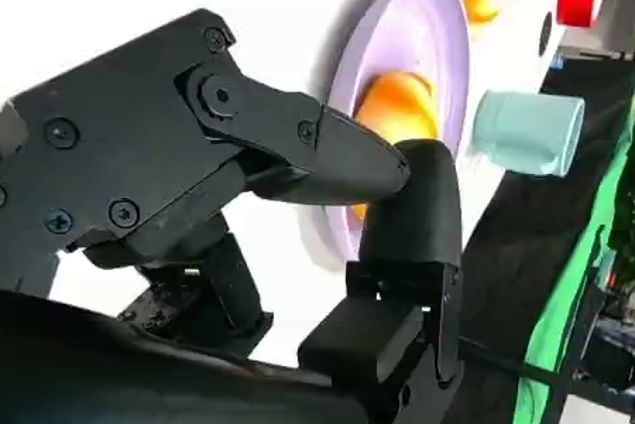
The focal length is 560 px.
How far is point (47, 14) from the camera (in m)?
0.161
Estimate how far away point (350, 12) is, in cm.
30.3
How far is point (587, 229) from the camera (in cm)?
98.8
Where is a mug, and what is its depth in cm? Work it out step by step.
Position in the image: (529, 132)
Opposite edges: (523, 174), (531, 94)
Size in the image = sqrt((531 - 523)^2 + (174 - 94)^2) = 80 px
Physical size: about 8.2 cm
Distance from the camera = focal length * physical size / size in the image = 560 * 8.2 / 80 = 57.4 cm
